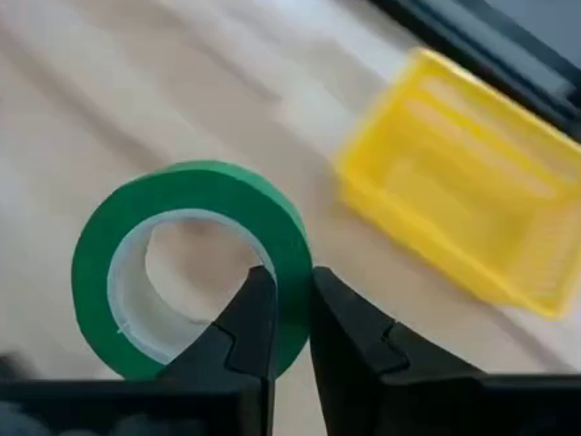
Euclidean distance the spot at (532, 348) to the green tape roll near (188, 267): 24 cm
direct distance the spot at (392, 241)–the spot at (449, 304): 6 cm
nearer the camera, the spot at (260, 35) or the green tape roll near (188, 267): the green tape roll near (188, 267)
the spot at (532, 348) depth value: 31 cm
